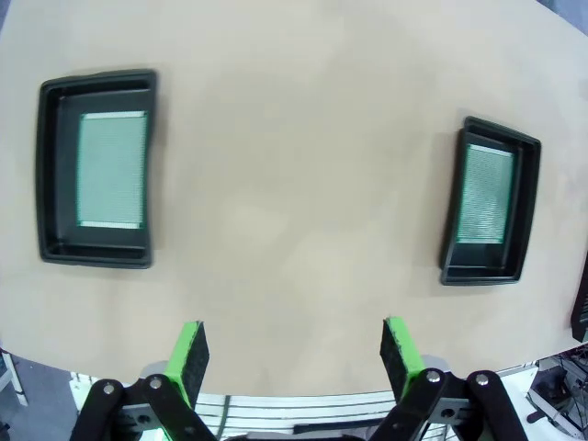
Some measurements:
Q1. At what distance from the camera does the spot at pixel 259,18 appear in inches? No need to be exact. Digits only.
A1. 12

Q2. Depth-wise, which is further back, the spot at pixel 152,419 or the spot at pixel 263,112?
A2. spot at pixel 263,112

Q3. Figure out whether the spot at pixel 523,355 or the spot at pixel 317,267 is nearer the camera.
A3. spot at pixel 317,267

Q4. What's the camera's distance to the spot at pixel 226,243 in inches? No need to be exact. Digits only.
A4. 13

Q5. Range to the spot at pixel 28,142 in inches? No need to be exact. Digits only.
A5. 11

